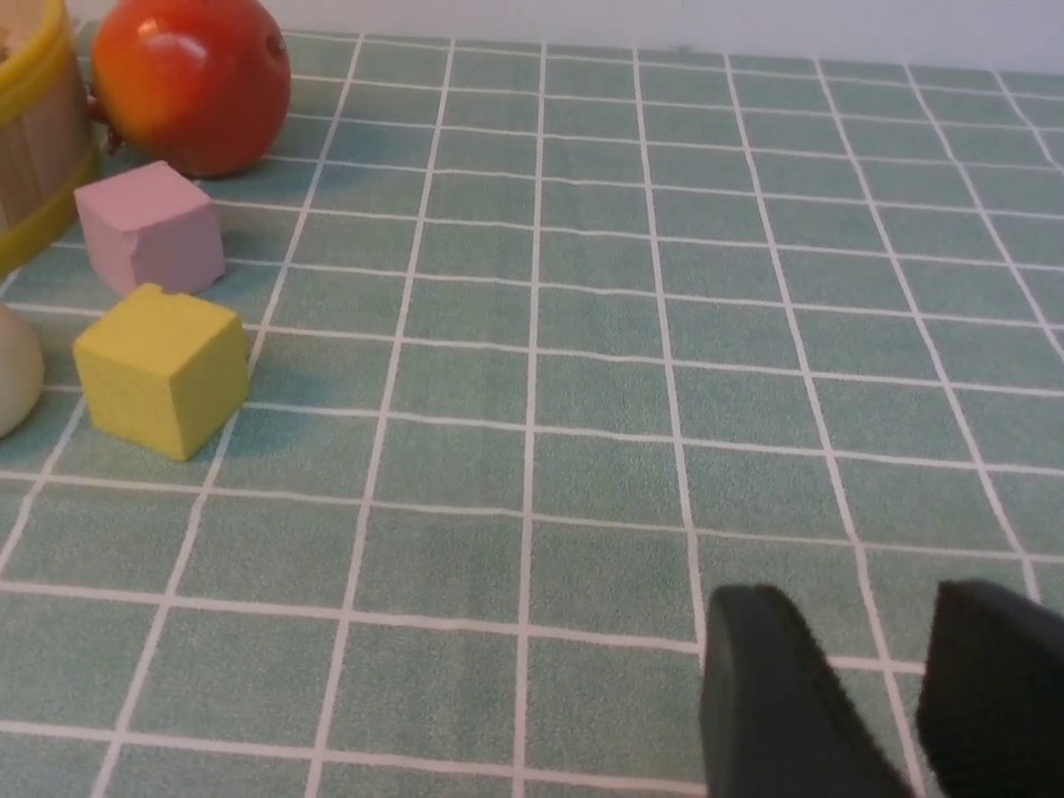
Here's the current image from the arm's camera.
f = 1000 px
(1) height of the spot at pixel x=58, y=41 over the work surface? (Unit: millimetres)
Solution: It's 63 mm up.
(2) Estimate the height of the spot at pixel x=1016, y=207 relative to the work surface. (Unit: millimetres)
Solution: It's 0 mm up.
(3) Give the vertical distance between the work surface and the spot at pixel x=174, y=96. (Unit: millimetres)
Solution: It's 47 mm up.
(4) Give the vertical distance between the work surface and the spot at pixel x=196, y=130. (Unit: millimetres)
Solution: It's 34 mm up.
